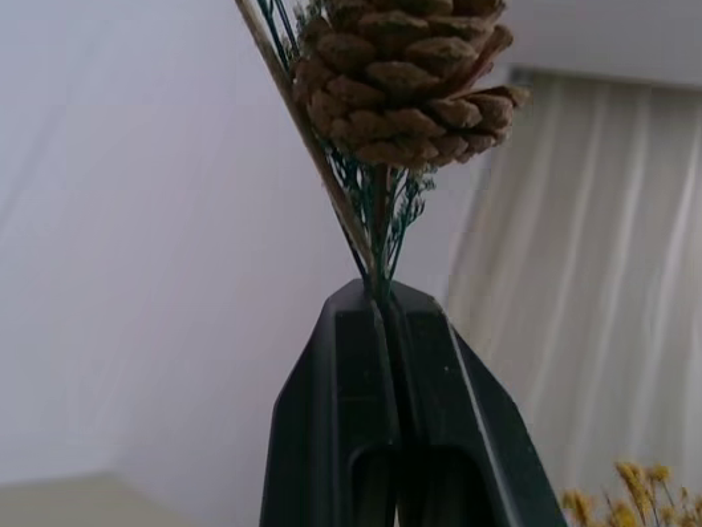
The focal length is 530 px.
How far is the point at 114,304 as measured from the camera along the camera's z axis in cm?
73.1

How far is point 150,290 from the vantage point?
31.30 inches

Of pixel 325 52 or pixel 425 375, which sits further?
pixel 325 52

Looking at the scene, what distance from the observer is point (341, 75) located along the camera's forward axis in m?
0.090

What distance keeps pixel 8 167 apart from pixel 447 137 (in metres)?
0.579

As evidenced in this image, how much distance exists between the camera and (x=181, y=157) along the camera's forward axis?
0.778m

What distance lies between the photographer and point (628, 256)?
5.108 feet

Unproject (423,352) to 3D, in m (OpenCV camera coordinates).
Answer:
(0.010, 0.012, 0.072)

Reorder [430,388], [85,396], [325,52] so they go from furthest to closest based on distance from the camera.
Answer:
[85,396], [325,52], [430,388]

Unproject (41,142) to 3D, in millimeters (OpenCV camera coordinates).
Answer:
(-341, -133, 551)

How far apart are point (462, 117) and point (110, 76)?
2.126 feet

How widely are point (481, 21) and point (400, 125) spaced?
22 mm

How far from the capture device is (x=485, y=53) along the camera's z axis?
0.087 m

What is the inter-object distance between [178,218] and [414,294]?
2.551ft

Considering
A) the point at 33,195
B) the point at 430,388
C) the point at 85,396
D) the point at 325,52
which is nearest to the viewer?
the point at 430,388

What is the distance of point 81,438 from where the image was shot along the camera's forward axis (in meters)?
0.737

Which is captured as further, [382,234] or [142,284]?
[142,284]

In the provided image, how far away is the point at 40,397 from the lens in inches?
25.34

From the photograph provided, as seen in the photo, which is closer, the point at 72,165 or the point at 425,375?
the point at 425,375

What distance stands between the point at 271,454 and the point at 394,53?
0.213 ft

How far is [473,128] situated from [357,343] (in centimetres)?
4.2

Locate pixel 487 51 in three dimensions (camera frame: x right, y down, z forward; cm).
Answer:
(2.3, -3.6, 8.8)

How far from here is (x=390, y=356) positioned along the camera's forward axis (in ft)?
0.241
